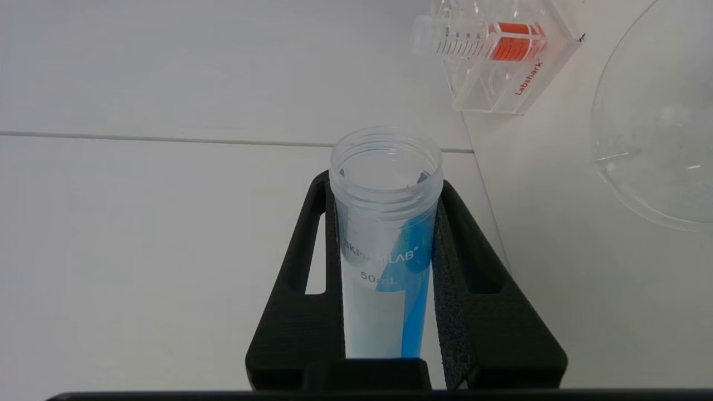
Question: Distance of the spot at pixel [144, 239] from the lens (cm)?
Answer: Roughly 33.9cm

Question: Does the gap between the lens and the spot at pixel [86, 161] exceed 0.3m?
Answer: Yes

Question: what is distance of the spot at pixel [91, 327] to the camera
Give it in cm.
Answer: Roughly 29.6cm

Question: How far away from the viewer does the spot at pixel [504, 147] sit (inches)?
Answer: Roughly 15.9in

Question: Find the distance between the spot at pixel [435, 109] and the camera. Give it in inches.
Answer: Roughly 18.9in

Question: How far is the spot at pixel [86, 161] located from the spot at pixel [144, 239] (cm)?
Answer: Roughly 11.5cm

